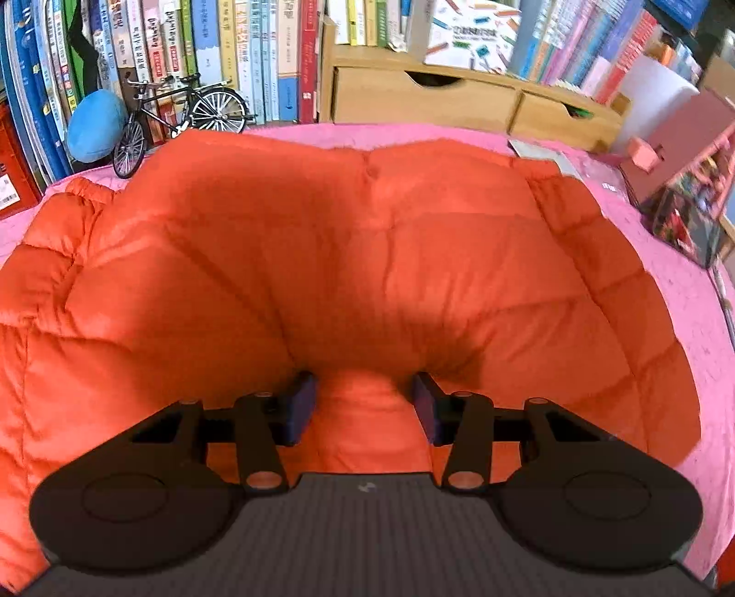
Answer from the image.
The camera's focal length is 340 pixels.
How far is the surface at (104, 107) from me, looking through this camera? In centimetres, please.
21.8 centimetres.
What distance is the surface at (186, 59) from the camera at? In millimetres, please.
261 millimetres.
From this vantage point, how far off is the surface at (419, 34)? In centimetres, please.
29.4 centimetres.
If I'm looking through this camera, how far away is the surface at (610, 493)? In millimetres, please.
46 millimetres.
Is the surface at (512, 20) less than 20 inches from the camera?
Yes.
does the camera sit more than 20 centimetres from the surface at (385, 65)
Yes.
